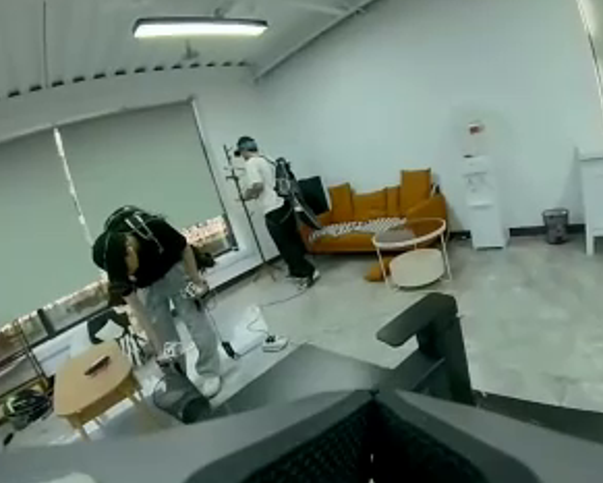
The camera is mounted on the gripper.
The distance between the lens and pixel column 512, row 330 is 1.4 metres.
The camera sees pixel column 100, row 187 at a depth of 3.4 metres.
Pixel column 247, row 123 appears at a camera distance of 4.2 metres.
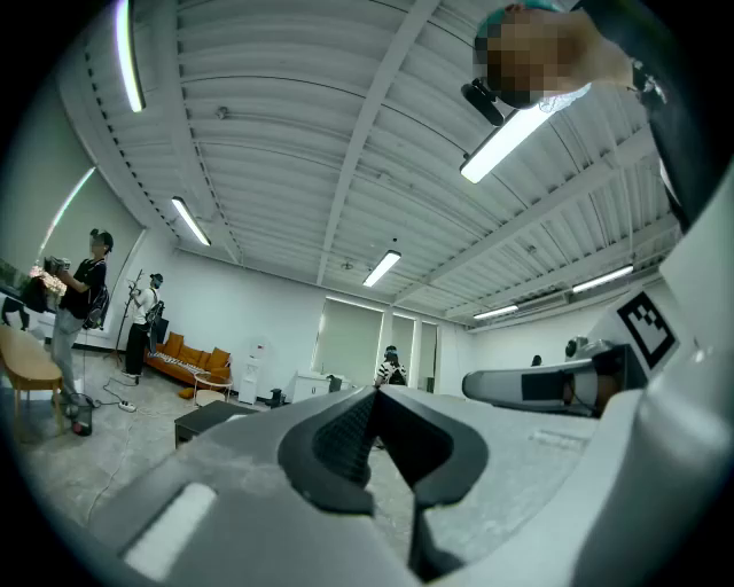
The distance between the lens and pixel column 380, row 304 is 4.3 metres.
The camera sees pixel column 463, row 345 at a depth of 4.9 metres.
Pixel column 241, row 282 appears at a camera distance of 3.1 metres.
